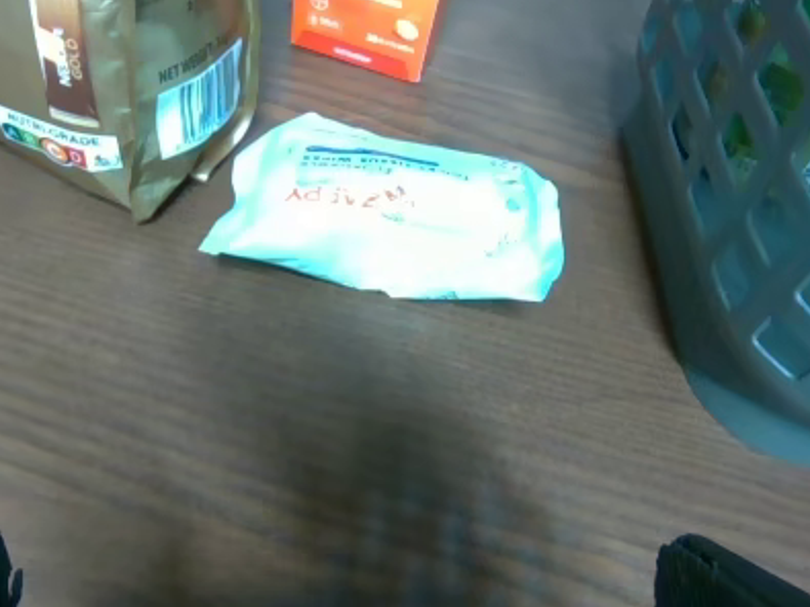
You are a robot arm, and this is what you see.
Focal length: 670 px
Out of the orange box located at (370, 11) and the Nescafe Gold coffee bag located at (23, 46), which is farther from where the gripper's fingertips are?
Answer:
The orange box.
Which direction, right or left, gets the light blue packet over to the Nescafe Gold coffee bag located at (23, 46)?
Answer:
Left.
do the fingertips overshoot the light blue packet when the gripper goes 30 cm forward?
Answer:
Yep.
